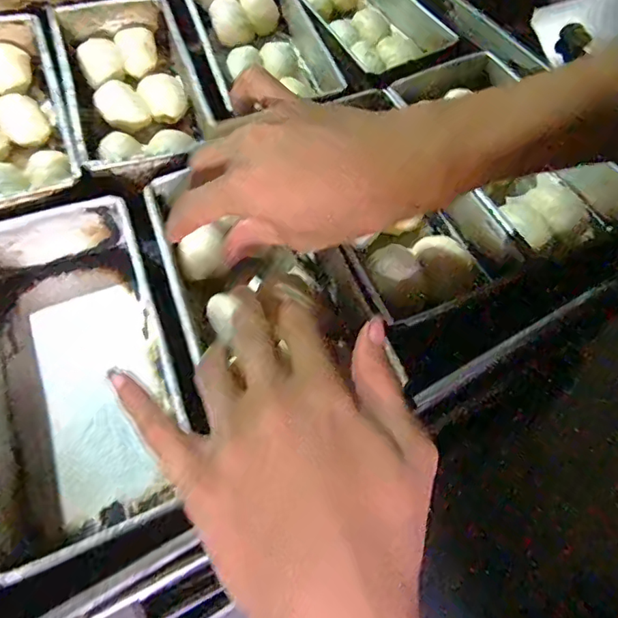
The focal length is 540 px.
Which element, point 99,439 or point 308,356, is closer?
point 308,356

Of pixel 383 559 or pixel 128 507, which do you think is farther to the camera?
pixel 128 507

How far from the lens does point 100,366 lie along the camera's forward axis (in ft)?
1.142

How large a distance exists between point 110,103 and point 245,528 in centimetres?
34.5

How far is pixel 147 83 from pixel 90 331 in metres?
0.213

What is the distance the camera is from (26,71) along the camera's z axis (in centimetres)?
43.1

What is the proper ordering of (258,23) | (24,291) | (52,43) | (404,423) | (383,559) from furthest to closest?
(258,23) → (52,43) → (24,291) → (404,423) → (383,559)

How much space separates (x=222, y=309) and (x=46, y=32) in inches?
11.37

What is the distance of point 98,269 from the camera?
1.236ft

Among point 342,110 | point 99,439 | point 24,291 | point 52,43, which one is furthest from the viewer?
point 52,43

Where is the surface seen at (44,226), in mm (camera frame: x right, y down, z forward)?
(-169, -54, 347)

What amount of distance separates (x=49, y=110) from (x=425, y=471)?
15.70 inches

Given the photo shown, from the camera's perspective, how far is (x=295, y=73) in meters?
0.458

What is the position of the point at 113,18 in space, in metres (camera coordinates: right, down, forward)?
(-0.178, -0.264, 0.463)

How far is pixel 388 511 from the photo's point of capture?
0.719 feet

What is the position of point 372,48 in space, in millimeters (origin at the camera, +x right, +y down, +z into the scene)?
(59, -244, 474)

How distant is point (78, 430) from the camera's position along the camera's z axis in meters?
0.323

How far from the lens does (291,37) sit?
1.644 ft

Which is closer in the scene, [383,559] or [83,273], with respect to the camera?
[383,559]

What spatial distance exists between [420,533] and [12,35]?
485mm

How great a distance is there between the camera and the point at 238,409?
0.240 metres

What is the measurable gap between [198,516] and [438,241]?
8.70 inches

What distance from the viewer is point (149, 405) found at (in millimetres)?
254
